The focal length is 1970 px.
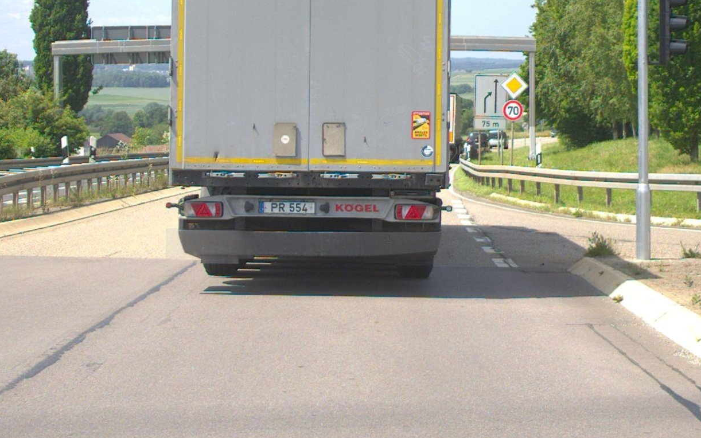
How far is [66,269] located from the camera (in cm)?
2114

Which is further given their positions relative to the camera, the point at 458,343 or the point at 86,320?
the point at 86,320

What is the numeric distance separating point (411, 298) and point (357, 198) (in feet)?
10.4

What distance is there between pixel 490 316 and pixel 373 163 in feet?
5.96

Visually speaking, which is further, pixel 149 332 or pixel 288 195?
pixel 288 195

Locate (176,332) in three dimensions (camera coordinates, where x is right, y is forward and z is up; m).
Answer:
(-1.30, 14.74, -0.84)

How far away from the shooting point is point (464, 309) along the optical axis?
17.1 metres

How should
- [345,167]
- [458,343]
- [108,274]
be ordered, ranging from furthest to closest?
[108,274], [345,167], [458,343]

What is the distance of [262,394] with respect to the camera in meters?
11.2

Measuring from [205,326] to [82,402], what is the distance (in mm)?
4333

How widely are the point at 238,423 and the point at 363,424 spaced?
0.65 meters

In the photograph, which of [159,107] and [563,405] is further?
[159,107]

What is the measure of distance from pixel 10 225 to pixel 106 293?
1060 centimetres

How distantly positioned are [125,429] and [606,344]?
526 cm

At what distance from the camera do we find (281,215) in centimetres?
1758

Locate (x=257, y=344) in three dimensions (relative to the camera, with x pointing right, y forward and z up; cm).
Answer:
(-66, 1401, -89)

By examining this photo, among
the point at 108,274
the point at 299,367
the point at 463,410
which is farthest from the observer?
the point at 108,274

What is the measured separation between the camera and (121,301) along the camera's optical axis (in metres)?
17.3

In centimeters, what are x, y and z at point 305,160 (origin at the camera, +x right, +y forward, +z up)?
(-40, 1730, 51)

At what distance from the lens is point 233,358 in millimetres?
13139

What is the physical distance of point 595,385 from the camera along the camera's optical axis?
11.9 meters

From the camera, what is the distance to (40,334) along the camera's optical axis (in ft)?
47.5

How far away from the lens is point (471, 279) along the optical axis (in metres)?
20.7
